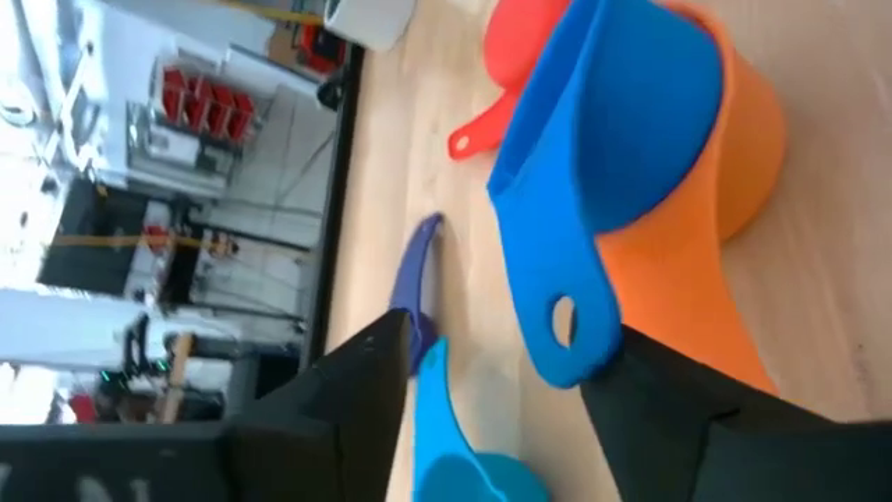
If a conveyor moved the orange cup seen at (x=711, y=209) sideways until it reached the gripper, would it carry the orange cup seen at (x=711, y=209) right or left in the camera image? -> Left.
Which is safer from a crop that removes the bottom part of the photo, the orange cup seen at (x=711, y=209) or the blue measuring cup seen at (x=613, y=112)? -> The blue measuring cup.
